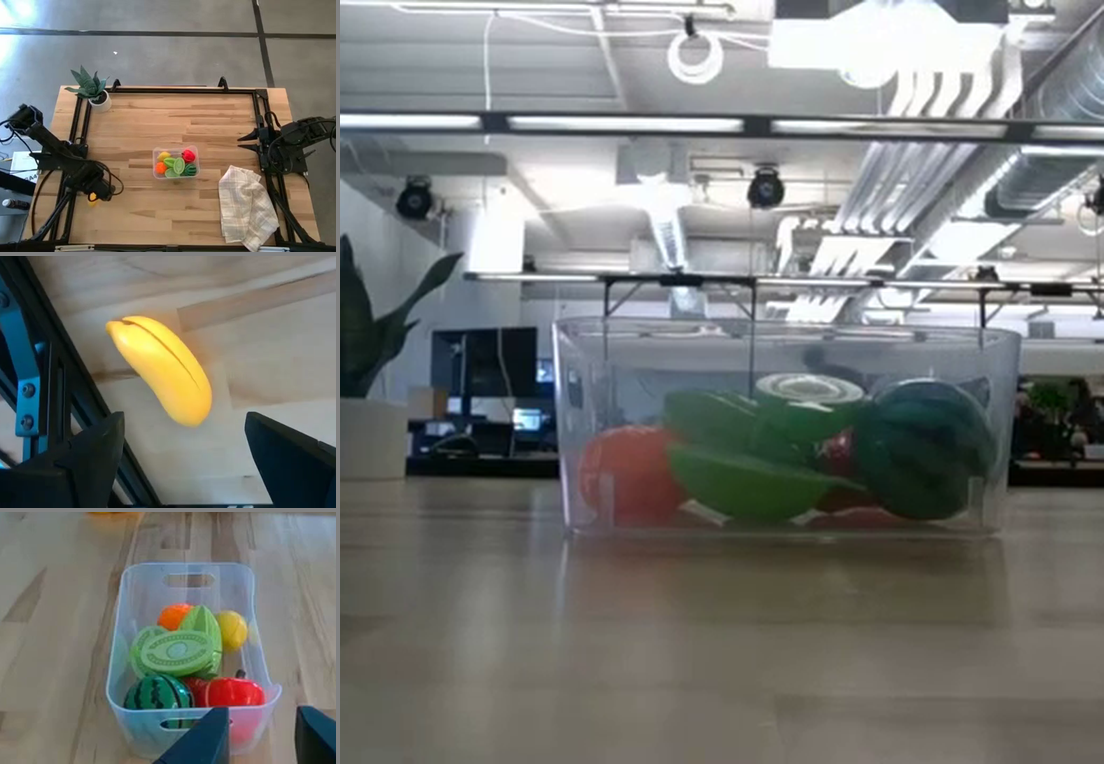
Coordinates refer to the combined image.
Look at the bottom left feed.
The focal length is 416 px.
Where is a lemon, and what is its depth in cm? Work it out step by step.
Position in the image: (231, 630)
Edge pixels: (229, 610), (238, 649)
Span in pixels = sqrt((238 - 229)^2 + (649 - 610)^2) = 40 px
Real span: about 3.9 cm
Depth = focal length * real span / span in pixels = 416 * 3.9 / 40 = 40.6 cm
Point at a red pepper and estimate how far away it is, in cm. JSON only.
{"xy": [228, 692], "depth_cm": 35.0}
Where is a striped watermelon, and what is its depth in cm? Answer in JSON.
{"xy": [157, 692], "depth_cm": 34.7}
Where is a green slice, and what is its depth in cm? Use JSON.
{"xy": [174, 652], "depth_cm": 37.9}
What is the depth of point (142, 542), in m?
0.610
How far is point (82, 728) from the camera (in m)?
0.378
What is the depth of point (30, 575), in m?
0.522
